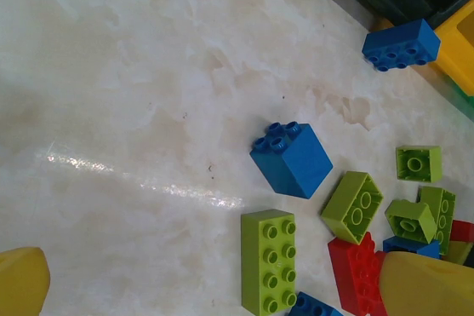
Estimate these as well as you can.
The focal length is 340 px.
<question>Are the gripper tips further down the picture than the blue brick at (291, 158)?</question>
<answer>yes</answer>
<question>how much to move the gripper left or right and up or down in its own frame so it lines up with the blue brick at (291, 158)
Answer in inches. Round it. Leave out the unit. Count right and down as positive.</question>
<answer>(2, 1)</answer>
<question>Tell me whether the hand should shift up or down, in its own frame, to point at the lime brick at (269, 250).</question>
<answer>down</answer>
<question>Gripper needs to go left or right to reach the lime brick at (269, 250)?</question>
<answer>right</answer>
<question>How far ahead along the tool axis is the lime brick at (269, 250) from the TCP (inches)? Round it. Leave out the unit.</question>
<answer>4</answer>
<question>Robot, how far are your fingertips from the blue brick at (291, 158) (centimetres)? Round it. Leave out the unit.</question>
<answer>13</answer>
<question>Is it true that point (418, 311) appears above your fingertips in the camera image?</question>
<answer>no</answer>
